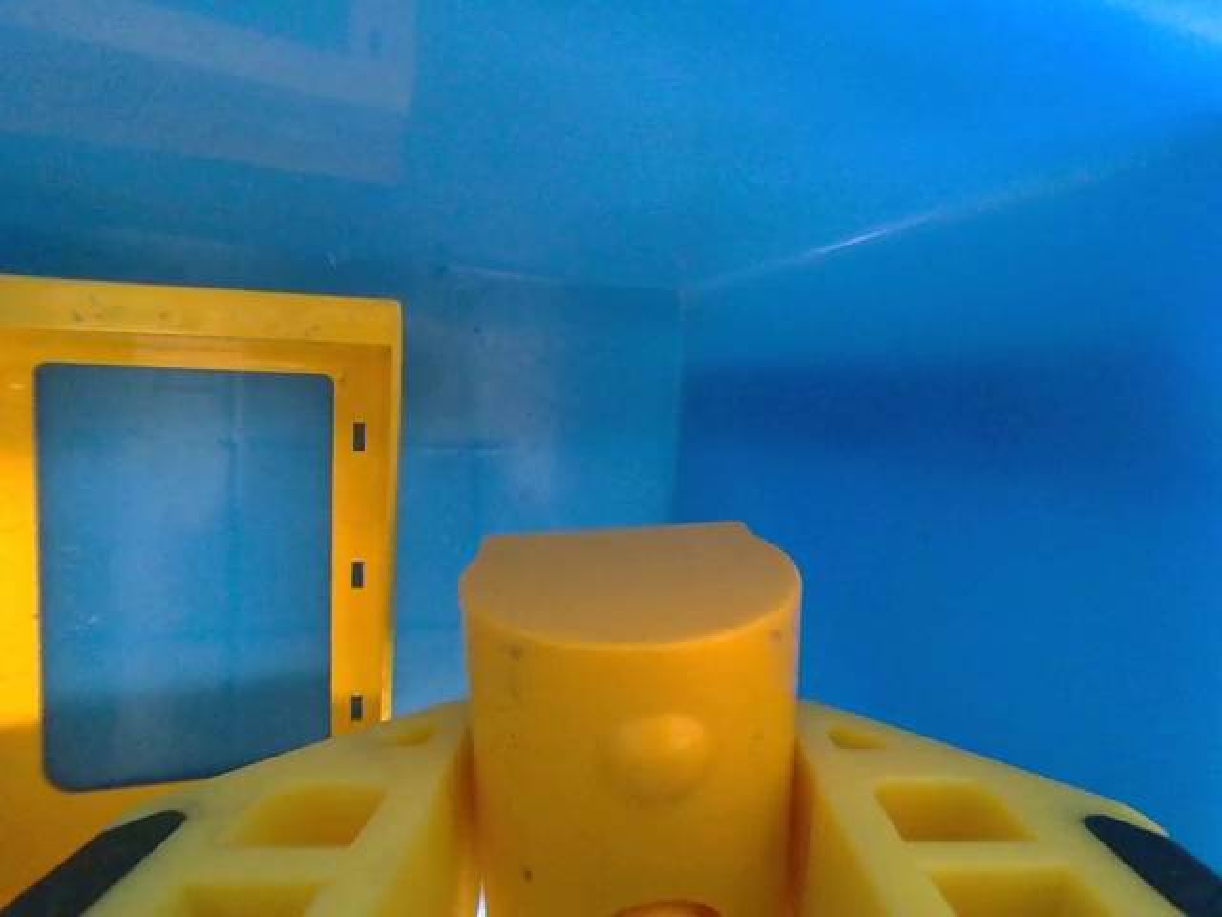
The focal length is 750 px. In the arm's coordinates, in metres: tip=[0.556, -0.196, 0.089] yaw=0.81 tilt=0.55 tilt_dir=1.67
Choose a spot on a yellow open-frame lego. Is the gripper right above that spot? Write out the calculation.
Yellow open-frame lego: at (193, 335)
Going straight down, the gripper lands at: (630, 741)
Error right in the picture ≈ -0.051 m
Error up in the picture ≈ 0.052 m
Picture right, in the arm's axes = (cos(yaw), sin(yaw)) = (cos(0.81), sin(0.81)) = (0.689, 0.724)
Picture up, in the arm's axes = (-sin(yaw), cos(yaw)) = (-0.724, 0.689)
Move = error right × picture right + error up × picture up = -0.051 × (0.689, 0.724) + 0.052 × (-0.724, 0.689) = (-0.073, -0.001) m
Target = tip + move = (0.556, -0.196) + (-0.073, -0.001) = (0.483, -0.197) m
Length of the move = √((-0.073)² + (-0.001)²) = 0.073 m
Lined up (within 0.02 m)? 0.073 ≥ 0.02, so no
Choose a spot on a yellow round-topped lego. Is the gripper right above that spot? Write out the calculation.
Yellow round-topped lego: at (631, 652)
Going straight down, the gripper lands at: (630, 741)
Error right in the picture ≈ -0.011 m
Error up in the picture ≈ 0.021 m
Picture right, in the arm's axes = (cos(yaw), sin(yaw)) = (cos(0.81), sin(0.81)) = (0.689, 0.724)
Picture up, in the arm's axes = (-sin(yaw), cos(yaw)) = (-0.724, 0.689)
Move = error right × picture right + error up × picture up = -0.011 × (0.689, 0.724) + 0.021 × (-0.724, 0.689) = (-0.023, 0.007) m
Target = tip + move = (0.556, -0.196) + (-0.023, 0.007) = (0.533, -0.189) m
Length of the move = √((-0.023)² + 0.007²) = 0.024 m
Lined up (within 0.02 m)? 0.024 ≥ 0.02, so no
